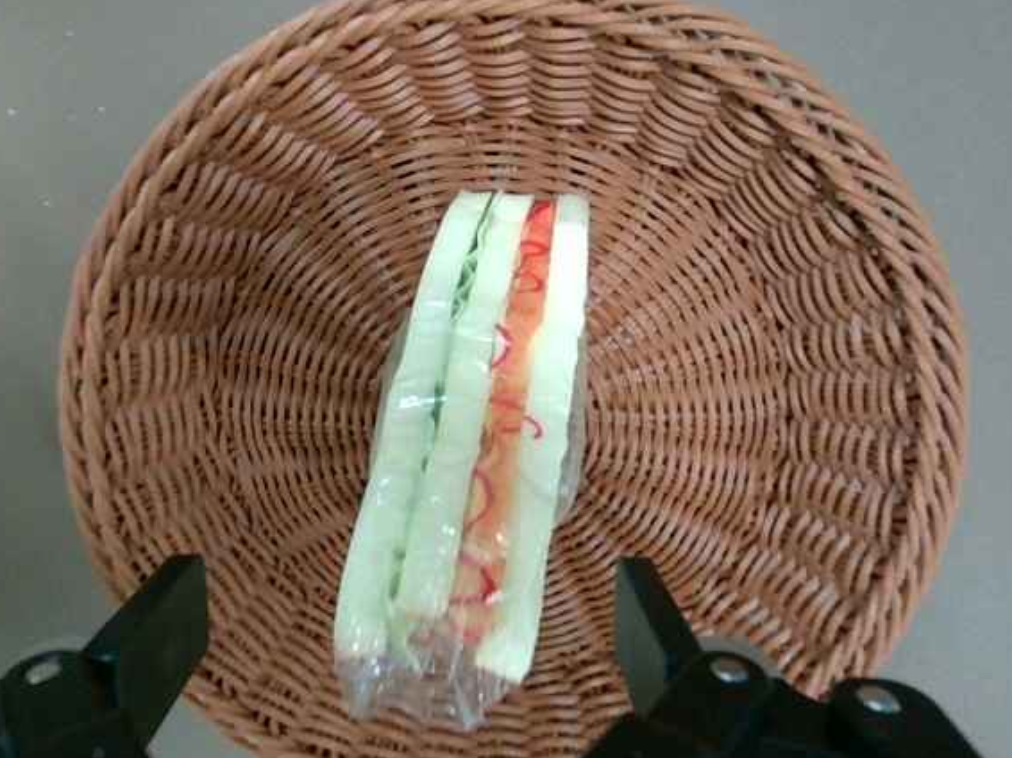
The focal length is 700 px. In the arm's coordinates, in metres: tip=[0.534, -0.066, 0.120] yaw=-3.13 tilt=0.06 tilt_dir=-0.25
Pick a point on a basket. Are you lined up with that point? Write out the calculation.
Basket: at (778, 399)
Spot straight below the gripper: (416, 567)
Gap right in the picture ≈ 0.124 m
Gap up in the picture ≈ 0.017 m
Picture right, in the arm's axes = (cos(yaw), sin(yaw)) = (cos(-3.13), sin(-3.13)) = (-1.000, -0.012)
Picture up, in the arm's axes = (-sin(yaw), cos(yaw)) = (0.012, -1.000)
Move = gap right × picture right + gap up × picture up = 0.124 × (-1.000, -0.012) + 0.017 × (0.012, -1.000) = (-0.124, -0.018) m
Target = tip + move = (0.534, -0.066) + (-0.124, -0.018) = (0.410, -0.084) m
Distance to move = √((-0.124)² + (-0.018)²) = 0.125 m
Lined up (within 0.02 m)? 0.125 ≥ 0.02, so no
